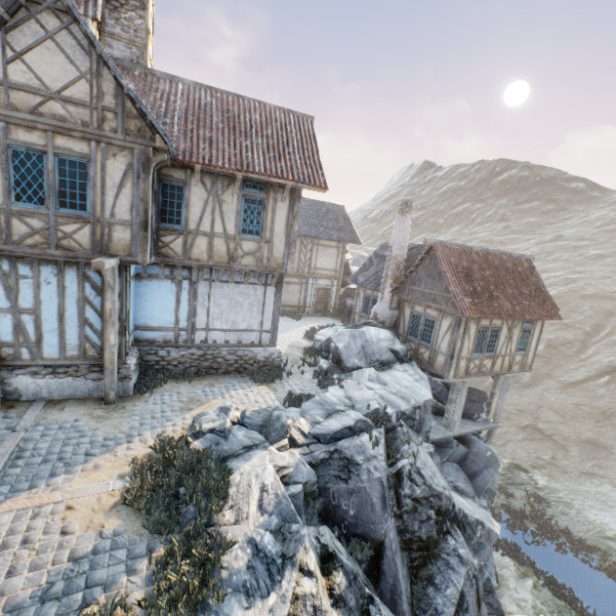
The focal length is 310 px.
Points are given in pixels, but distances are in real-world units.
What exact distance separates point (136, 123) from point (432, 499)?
513 inches

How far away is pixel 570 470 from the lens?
22.9m

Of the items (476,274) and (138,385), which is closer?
(138,385)

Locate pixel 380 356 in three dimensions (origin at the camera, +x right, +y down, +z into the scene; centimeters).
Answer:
(328, 222, 1416)

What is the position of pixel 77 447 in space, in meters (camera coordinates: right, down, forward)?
(-5.14, 3.11, 6.96)

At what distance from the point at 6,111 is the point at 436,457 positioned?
63.9 feet

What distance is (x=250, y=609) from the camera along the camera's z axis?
4.15 m

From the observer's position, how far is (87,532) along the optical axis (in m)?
5.09

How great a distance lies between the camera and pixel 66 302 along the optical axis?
329 inches

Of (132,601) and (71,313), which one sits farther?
(71,313)

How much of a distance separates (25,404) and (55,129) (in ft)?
22.9

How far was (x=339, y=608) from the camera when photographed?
4.48m

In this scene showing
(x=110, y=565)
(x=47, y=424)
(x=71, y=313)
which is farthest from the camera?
(x=71, y=313)

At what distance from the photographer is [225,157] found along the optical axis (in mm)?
9620

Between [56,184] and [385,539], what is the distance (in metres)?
11.2

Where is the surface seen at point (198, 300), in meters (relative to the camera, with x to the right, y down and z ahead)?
(-3.85, -0.27, 11.00)

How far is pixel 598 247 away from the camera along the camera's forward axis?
59.0m

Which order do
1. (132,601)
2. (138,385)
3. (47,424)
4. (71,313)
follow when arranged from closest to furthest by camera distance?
(132,601) → (47,424) → (71,313) → (138,385)

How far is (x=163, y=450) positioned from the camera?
6.99 m

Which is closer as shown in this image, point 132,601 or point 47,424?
point 132,601

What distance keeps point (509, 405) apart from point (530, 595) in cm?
1866

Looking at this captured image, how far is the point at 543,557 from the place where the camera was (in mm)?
16900

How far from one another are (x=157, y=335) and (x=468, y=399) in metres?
16.1
